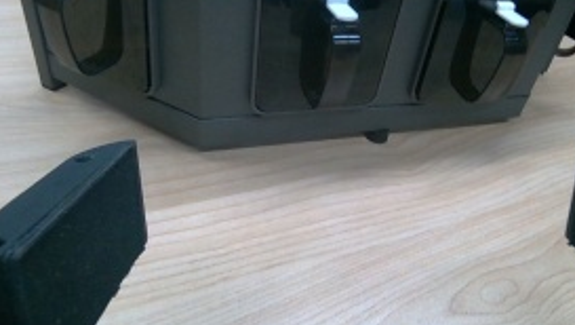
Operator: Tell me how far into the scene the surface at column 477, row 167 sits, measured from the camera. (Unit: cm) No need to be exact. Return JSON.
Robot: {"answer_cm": 30}
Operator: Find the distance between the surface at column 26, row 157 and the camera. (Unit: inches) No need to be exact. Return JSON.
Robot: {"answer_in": 10}
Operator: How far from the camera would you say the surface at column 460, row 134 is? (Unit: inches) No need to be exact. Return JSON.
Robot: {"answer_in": 13}
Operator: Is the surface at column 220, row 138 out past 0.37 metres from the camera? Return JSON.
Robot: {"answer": false}
